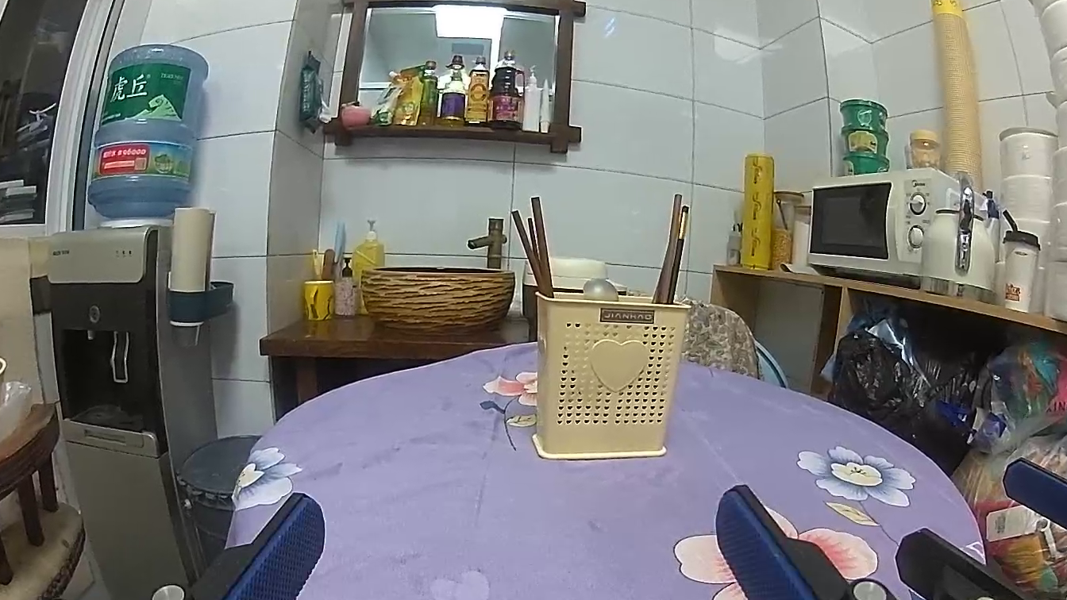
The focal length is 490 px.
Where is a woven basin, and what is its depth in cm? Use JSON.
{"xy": [402, 296], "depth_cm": 104.2}
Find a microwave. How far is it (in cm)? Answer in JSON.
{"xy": [870, 221], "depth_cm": 91.5}
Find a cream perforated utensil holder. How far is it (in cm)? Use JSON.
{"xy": [606, 356], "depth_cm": 44.4}
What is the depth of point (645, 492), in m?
0.400
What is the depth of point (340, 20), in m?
1.217
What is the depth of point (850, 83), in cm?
109.7
